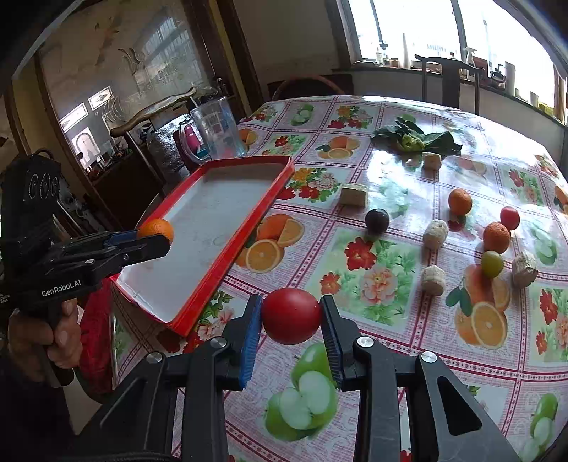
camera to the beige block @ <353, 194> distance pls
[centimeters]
roughly 25.4 centimeters

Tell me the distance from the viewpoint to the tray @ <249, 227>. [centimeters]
roughly 25.3 centimeters

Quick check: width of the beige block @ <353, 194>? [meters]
roughly 0.036 meters

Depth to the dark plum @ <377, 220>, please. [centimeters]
roughly 21.8 centimeters

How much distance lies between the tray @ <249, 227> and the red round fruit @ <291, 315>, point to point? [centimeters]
roughly 16.7 centimeters

